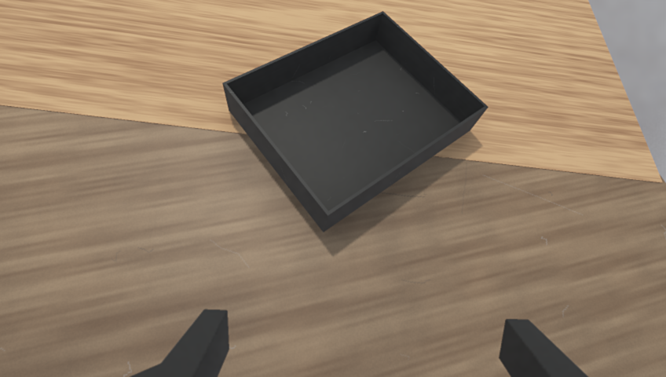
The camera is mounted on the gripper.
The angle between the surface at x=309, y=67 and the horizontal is 89°.
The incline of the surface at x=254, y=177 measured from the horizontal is 0°.
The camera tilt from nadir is 27°.
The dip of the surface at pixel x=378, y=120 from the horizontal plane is 0°.
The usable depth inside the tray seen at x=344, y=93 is 2.3 centimeters.
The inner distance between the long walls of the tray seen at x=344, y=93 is 9.9 centimeters.
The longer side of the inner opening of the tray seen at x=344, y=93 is 12.4 centimeters.
